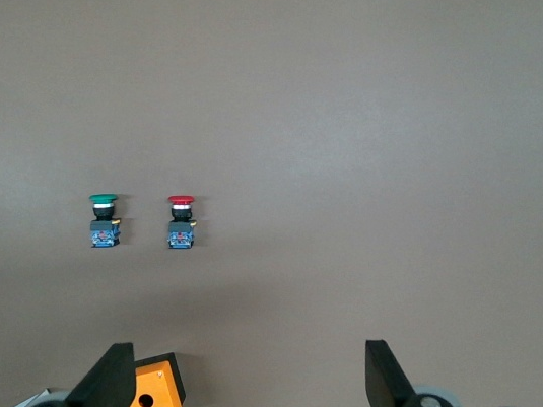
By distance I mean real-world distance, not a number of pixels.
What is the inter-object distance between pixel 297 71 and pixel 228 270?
0.324 m

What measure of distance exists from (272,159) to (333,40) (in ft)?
0.668

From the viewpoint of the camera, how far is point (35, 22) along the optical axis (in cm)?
59.6

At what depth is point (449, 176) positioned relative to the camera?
1.986 ft

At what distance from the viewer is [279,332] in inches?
24.44

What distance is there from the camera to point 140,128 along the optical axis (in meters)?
0.604

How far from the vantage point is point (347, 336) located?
62.1 cm

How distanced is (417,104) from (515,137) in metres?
0.162

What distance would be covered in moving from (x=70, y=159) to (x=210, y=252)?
0.259 meters

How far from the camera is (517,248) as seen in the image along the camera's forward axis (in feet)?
2.005

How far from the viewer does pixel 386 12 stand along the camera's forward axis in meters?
0.591

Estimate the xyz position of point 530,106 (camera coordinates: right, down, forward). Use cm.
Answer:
(40.0, -15.1, 59.8)

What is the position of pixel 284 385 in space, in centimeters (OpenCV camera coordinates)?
(2.1, 29.2, 62.6)

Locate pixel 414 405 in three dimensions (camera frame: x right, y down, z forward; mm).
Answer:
(39, 54, 104)

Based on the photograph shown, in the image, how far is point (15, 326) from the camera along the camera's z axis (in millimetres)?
622

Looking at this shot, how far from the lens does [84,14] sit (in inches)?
23.41

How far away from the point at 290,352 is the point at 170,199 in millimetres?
306

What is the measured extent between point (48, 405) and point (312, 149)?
53.1 cm
